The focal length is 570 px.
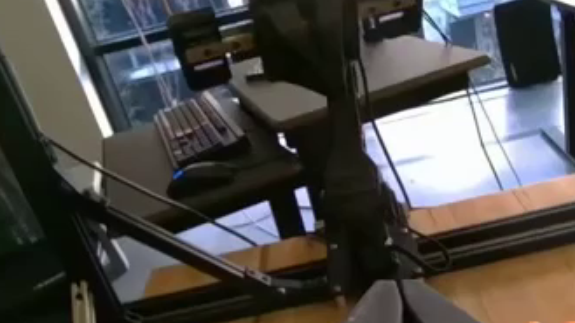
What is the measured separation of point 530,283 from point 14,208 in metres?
1.74

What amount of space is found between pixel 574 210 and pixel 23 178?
0.71 m

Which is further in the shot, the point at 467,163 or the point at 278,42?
the point at 467,163

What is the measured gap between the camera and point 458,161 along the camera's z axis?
9.907ft

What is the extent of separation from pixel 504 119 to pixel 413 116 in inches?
25.65

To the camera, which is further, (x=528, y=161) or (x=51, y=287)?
(x=528, y=161)

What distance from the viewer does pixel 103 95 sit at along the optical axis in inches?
154.53

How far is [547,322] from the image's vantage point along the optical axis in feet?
1.96

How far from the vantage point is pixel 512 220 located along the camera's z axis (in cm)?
78.1

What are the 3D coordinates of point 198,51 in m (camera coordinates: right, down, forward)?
(-0.060, -0.076, 0.408)

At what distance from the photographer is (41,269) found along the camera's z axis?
1705mm

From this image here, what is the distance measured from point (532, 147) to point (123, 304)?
2.66 metres

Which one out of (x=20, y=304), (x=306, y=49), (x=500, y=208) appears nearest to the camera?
(x=306, y=49)

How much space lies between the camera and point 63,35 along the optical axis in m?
3.59

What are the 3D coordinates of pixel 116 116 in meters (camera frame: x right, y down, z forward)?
(-1.136, -0.297, 3.992)

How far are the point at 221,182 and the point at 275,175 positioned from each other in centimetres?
9.8

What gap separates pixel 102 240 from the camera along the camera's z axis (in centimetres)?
73.2

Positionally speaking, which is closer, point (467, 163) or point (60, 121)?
point (467, 163)

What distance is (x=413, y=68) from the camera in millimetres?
1142

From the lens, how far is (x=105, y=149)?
4.652 ft

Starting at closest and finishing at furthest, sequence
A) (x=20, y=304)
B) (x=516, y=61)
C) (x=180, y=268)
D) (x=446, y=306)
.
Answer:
(x=446, y=306) → (x=180, y=268) → (x=20, y=304) → (x=516, y=61)

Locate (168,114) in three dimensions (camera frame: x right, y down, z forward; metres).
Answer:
(-0.297, -0.117, 1.498)

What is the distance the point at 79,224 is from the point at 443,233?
1.596 feet
